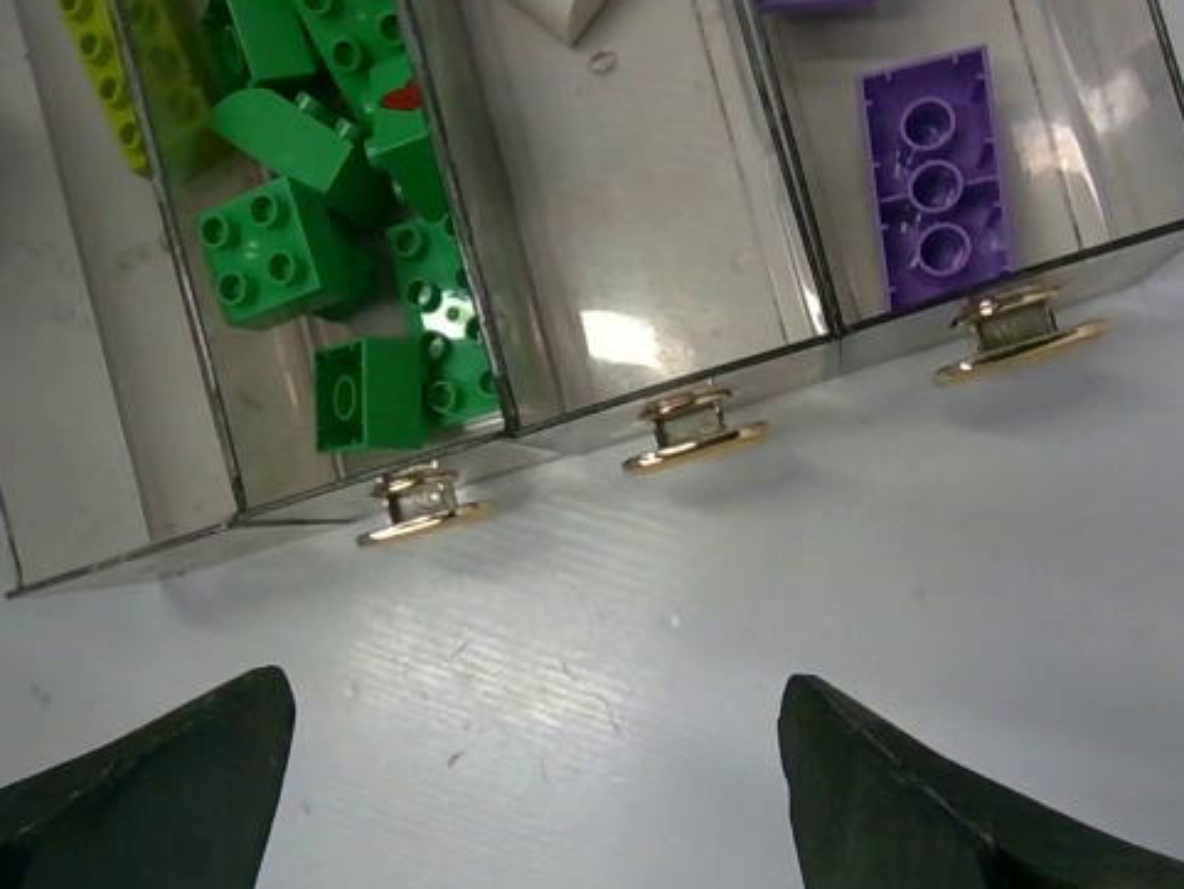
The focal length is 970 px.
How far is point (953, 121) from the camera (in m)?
0.240
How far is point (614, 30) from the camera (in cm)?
28.6
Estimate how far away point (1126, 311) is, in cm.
25.5
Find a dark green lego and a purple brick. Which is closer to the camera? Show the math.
Dark green lego: at (368, 378), depth ≈ 27.4 cm
Purple brick: at (926, 112), depth ≈ 24.7 cm
Comparison: 24.7 < 27.4
Closer: purple brick
